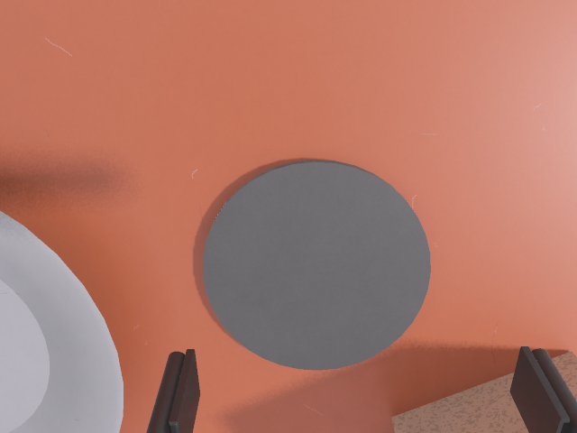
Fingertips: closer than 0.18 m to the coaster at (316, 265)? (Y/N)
Y.
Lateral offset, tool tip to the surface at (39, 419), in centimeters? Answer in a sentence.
The side-to-side move that centers the gripper on the surface at (39, 419) is 11.8 cm to the left.
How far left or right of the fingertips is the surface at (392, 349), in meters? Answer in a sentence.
Measured sideways from the fingers, the position of the surface at (392, 349) is 0.028 m to the right.
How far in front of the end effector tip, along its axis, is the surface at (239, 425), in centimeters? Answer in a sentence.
To be level with the surface at (239, 425), the gripper must still advance 8.0 cm.
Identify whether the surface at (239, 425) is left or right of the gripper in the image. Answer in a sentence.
To line up with the surface at (239, 425), the gripper must shift left.
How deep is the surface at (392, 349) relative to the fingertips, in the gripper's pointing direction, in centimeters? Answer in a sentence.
To be level with the surface at (392, 349), the gripper must still advance 8.5 cm.
